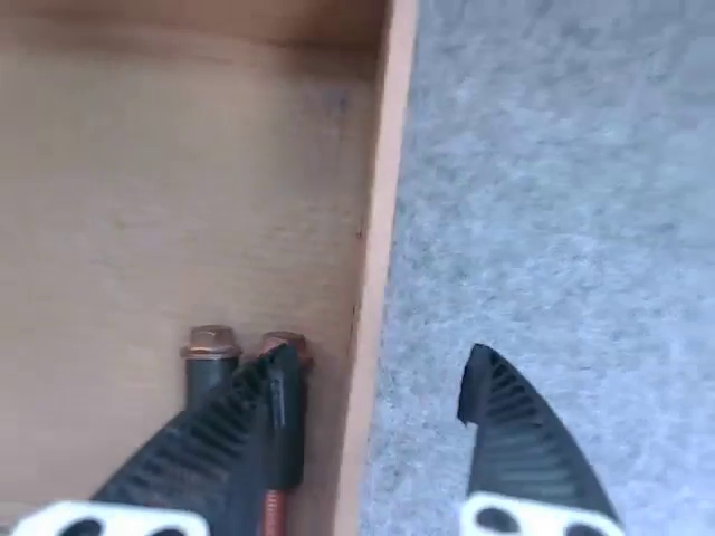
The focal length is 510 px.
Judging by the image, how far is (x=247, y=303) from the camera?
0.181 meters

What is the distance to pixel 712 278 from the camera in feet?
0.584

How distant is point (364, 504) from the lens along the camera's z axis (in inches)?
7.01

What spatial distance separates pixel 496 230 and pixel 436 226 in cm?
2.1

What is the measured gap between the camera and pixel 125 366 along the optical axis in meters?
0.182

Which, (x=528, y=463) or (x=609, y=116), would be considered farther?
(x=609, y=116)

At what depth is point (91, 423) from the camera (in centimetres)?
18.2

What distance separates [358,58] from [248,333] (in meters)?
0.105

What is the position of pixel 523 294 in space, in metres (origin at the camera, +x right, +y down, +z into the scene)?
(0.061, 0.012, 0.179)

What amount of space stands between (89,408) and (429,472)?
123 millimetres

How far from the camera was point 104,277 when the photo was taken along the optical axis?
0.182m

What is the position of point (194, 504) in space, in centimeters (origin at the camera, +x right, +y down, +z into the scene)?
(-2.4, 3.7, 7.8)

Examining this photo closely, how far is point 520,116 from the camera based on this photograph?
18.0 cm

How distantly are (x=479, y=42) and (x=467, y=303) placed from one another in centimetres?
9.3

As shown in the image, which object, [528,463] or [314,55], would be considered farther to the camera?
[314,55]

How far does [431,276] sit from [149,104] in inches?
4.66

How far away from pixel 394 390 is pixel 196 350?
70 millimetres

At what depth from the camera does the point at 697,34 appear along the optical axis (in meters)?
0.180

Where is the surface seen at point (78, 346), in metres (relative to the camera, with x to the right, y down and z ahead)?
(-0.097, 0.031, 0.182)

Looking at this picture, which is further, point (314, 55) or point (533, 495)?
point (314, 55)

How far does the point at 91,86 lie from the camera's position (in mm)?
183
